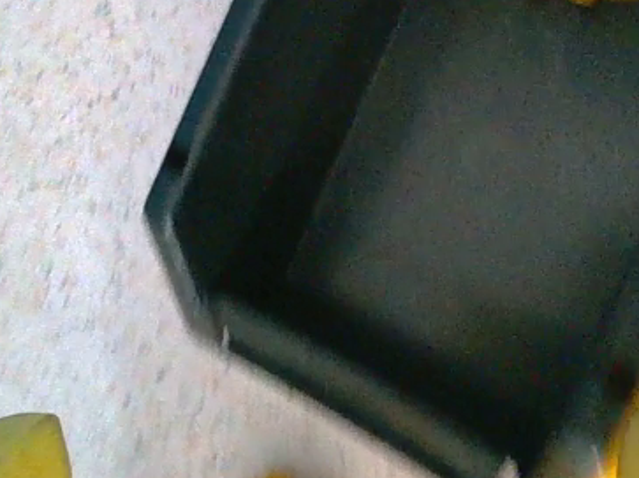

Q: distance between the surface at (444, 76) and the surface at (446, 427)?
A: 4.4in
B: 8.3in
A
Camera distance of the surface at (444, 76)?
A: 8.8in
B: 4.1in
A
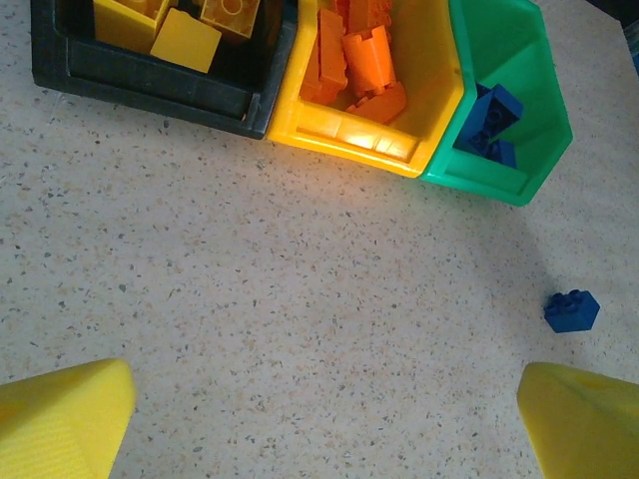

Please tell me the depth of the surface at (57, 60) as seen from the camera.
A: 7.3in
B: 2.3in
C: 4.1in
A
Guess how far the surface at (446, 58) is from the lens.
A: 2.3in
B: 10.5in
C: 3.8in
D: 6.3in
B
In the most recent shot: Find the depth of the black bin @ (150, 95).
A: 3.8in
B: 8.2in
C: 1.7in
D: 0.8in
B
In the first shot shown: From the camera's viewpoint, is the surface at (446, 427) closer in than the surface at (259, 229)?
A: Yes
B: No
A
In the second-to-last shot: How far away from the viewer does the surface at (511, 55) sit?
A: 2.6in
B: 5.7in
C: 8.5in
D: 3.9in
C
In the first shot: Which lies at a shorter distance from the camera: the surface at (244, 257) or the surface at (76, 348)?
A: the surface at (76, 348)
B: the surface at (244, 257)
B
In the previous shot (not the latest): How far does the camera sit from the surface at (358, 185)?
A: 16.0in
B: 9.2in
B
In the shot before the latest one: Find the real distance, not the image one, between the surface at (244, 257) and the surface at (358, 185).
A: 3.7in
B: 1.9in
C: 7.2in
B
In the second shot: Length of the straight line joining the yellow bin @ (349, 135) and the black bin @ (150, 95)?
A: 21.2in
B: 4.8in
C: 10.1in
B
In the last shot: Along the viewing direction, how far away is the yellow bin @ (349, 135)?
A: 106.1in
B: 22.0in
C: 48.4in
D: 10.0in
D
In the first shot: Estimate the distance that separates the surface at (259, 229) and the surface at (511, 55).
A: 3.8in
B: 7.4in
A
